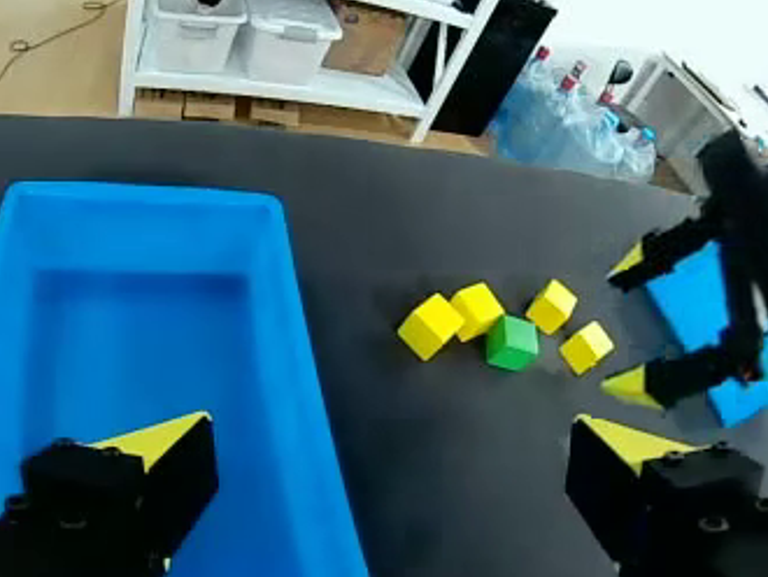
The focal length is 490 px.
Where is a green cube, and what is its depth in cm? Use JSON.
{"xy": [515, 338], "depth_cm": 35.6}
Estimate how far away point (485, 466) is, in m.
0.303
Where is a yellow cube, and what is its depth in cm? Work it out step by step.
Position in the image: (438, 319)
Edge pixels: (410, 347), (451, 306)
Apparent size = √((451 - 410)² + (347 - 306)²) = 58 px
True size ≈ 4.1 cm
Depth = focal length · true size / apparent size = 490 · 4.1 / 58 = 34.6 cm
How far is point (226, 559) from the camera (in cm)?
20.4
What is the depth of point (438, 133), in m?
1.984
